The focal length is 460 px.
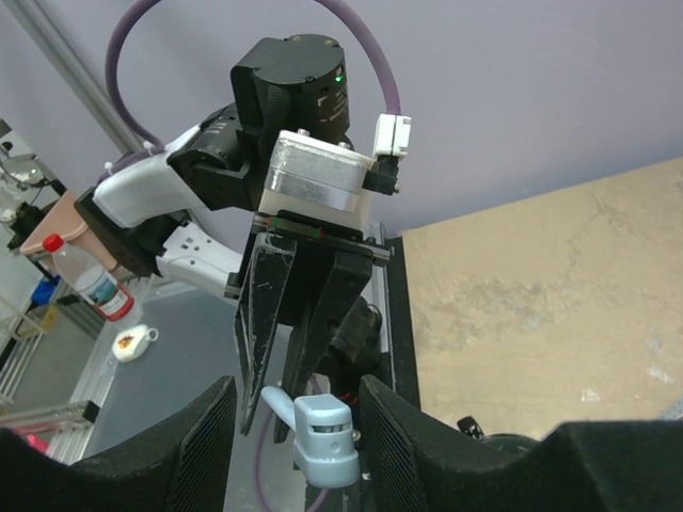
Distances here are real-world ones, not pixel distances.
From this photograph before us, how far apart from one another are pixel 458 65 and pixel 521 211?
244mm

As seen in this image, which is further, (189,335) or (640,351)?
(189,335)

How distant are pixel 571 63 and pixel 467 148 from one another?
166 millimetres

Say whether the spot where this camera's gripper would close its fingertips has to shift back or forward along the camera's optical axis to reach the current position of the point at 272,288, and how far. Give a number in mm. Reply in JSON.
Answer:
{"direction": "forward", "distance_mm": 108}

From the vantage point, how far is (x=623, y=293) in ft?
1.891

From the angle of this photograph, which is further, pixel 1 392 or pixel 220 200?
pixel 1 392

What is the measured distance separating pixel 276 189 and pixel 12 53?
0.757 meters

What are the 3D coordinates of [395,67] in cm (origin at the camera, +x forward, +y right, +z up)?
(62.7, 7.1, 25.1)

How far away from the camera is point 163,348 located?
0.802 m

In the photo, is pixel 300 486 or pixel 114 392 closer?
pixel 300 486

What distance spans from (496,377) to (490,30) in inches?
16.86

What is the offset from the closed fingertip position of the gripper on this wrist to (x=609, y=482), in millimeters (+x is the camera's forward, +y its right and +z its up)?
(-110, 33, 21)

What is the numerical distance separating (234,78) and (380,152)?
0.422 feet

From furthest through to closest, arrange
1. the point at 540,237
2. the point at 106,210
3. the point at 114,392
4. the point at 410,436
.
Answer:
the point at 114,392
the point at 540,237
the point at 106,210
the point at 410,436

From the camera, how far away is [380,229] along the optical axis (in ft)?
2.667

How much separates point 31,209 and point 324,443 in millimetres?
1610

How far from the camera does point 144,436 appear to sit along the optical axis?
0.084 meters

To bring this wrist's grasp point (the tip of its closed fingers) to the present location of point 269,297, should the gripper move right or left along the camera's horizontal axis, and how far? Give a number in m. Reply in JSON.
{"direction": "left", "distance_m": 0.027}

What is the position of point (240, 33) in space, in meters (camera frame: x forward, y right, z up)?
(0.602, -0.134, 0.293)

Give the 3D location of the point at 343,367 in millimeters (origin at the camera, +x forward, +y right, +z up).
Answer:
(527, 1, -127)

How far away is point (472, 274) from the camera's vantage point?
681mm

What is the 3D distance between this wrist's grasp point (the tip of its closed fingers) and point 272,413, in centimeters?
51.6

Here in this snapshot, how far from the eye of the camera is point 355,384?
582 millimetres

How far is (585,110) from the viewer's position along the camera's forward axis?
0.669 meters

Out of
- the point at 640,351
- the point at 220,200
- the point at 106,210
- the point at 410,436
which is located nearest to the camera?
the point at 410,436

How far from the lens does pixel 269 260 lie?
0.801 feet

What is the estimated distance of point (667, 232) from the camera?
61.5cm
